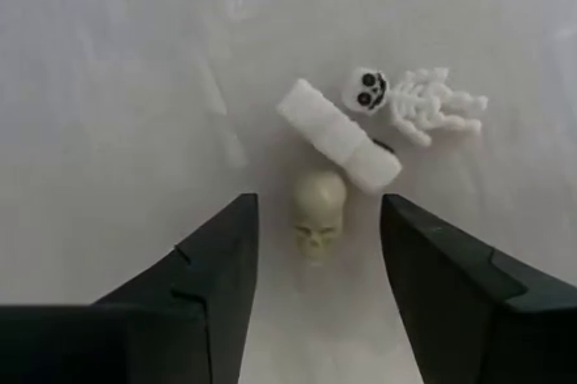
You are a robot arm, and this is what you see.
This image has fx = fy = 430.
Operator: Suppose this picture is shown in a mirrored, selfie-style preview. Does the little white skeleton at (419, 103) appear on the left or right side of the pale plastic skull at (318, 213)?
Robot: Left
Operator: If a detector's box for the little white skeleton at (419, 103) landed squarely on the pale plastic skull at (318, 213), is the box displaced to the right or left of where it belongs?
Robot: Left
